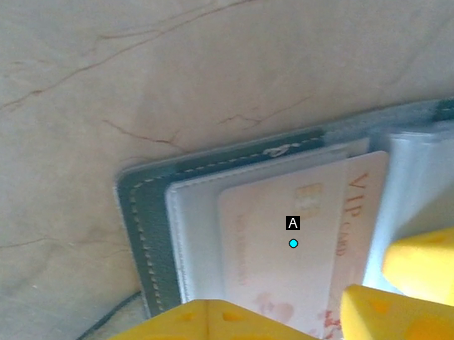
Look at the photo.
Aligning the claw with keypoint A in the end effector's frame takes 26mm to the right and 16mm up.
